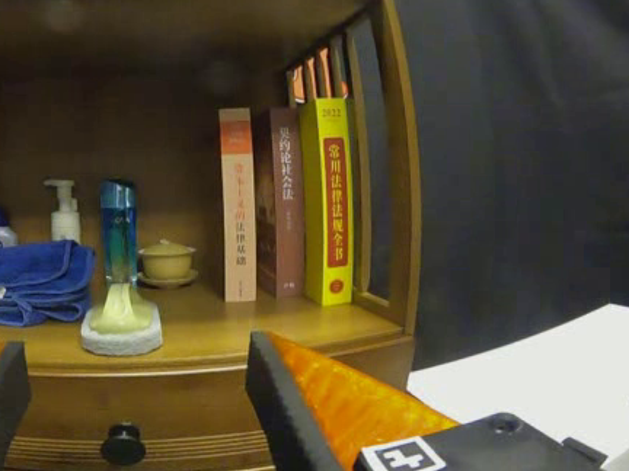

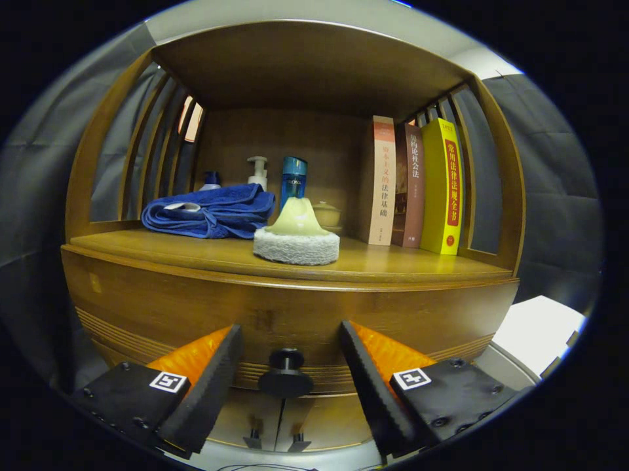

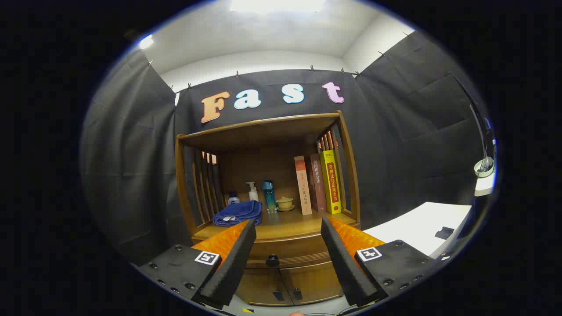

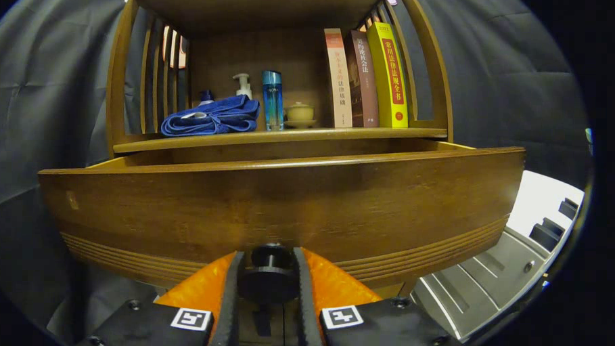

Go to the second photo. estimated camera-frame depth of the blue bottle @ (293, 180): 17 inches
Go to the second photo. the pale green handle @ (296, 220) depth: 7 inches
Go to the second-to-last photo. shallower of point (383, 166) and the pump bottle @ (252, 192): the pump bottle @ (252, 192)
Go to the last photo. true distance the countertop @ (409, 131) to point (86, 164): 43 inches
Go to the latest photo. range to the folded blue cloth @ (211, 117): 14 inches
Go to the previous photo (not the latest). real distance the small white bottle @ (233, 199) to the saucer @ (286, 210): 11 inches
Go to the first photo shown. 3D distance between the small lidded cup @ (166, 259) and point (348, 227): 10 inches
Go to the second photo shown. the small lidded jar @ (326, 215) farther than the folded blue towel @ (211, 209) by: 7 inches
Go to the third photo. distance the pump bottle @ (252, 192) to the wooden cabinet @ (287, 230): 13 inches
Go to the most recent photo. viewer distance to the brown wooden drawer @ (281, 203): 6 inches
